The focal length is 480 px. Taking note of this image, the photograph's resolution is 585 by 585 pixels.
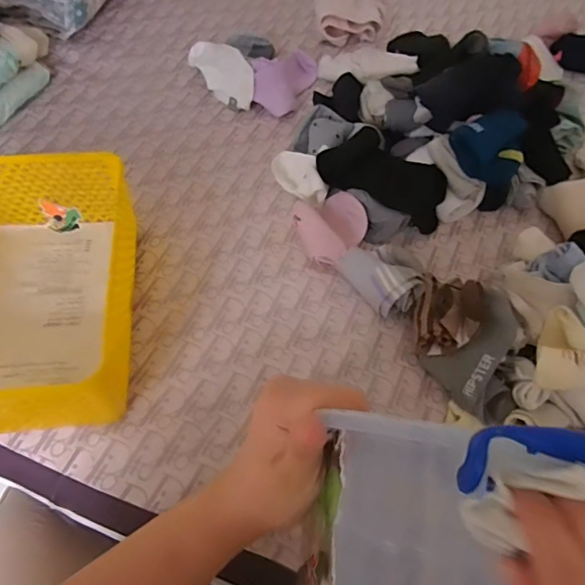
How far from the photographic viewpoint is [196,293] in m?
0.569

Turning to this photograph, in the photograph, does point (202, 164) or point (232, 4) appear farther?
point (232, 4)

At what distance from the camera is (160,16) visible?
2.744 ft

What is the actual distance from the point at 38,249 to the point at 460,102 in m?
0.552

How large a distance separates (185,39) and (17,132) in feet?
1.025

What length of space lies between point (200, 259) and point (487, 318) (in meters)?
0.336

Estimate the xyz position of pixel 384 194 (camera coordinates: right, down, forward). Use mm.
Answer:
(122, -130, 636)

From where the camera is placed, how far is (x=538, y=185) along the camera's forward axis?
629 millimetres

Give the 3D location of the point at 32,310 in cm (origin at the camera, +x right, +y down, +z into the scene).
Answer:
(-29.2, 2.0, 54.0)

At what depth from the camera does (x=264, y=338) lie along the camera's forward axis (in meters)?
0.548

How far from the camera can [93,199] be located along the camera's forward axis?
582 millimetres

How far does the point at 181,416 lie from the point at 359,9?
2.316ft

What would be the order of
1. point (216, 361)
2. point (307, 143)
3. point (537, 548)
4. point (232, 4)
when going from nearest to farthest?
point (537, 548), point (216, 361), point (307, 143), point (232, 4)

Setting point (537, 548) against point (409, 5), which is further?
point (409, 5)

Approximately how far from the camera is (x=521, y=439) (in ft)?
0.624

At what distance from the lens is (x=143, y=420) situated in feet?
1.596

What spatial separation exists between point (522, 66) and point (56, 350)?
2.169 feet

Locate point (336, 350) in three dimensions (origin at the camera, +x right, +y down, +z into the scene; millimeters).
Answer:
(49, 65, 536)

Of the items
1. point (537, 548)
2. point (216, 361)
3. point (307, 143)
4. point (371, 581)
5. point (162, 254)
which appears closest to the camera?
point (537, 548)

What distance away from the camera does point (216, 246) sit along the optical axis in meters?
0.601

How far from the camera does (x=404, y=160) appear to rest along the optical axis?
630 mm

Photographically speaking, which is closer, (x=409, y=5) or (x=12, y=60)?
(x=12, y=60)

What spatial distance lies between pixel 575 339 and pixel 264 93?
52.7 cm
